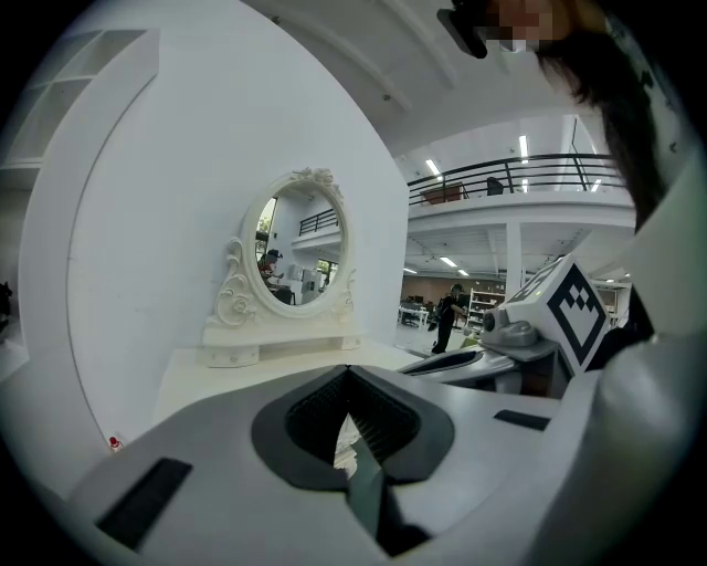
nearer the camera, the spot at (x=400, y=210) or the spot at (x=356, y=150): The spot at (x=356, y=150).
camera proximity the spot at (x=229, y=371) vs the spot at (x=274, y=188): The spot at (x=229, y=371).
straight-line distance the spot at (x=356, y=150) to the spot at (x=229, y=371): 50.9 inches.
